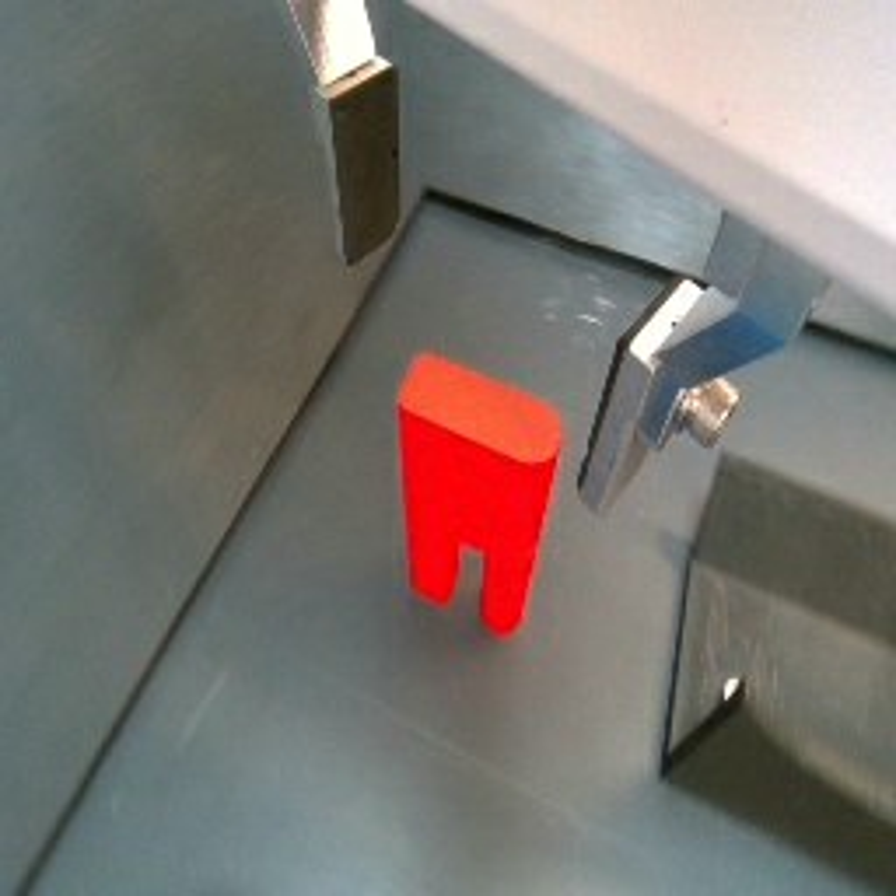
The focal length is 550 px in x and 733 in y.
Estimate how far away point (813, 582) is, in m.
0.241
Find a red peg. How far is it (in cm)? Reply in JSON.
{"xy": [481, 453], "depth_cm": 17.2}
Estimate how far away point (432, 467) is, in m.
0.189
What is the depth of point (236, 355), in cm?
27.3
